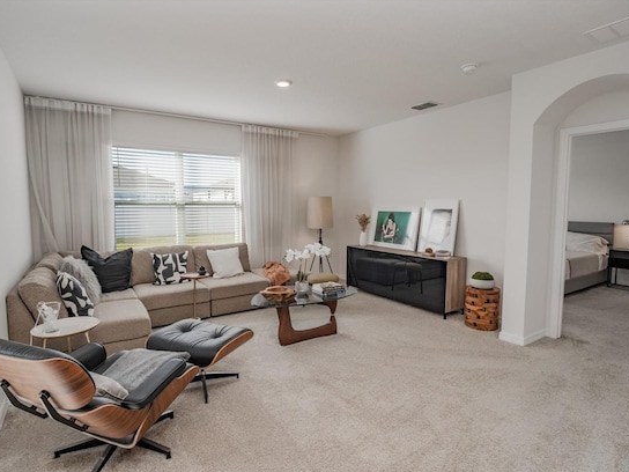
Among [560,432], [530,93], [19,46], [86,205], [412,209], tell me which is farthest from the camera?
[412,209]

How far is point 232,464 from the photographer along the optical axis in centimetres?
189

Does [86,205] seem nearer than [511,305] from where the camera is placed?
No

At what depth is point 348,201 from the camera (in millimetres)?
6289

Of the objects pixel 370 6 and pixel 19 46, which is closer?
pixel 370 6

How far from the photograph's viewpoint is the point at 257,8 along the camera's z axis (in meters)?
2.24

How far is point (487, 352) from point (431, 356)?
529 millimetres

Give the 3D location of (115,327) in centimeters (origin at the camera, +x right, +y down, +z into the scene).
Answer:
(-164, 75, 299)

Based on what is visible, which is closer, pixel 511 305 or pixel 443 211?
pixel 511 305

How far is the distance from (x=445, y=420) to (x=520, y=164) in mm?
2398

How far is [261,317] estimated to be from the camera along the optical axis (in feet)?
14.3

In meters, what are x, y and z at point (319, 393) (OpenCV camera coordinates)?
(0.03, 1.11, 2.60)

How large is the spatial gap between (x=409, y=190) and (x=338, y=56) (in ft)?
8.69

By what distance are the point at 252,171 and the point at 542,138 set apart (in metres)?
3.57

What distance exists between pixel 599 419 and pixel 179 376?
2.53 metres

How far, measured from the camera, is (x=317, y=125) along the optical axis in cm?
547

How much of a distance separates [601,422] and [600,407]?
0.68 ft

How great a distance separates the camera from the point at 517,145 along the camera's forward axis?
351cm

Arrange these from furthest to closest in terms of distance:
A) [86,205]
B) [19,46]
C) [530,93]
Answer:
[86,205]
[530,93]
[19,46]

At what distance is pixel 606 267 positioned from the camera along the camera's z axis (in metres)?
5.97

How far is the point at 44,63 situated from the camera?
302 centimetres

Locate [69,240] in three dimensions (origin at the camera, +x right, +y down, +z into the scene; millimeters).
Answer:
(-2818, 47, 4195)

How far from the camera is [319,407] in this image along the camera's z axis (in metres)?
2.43
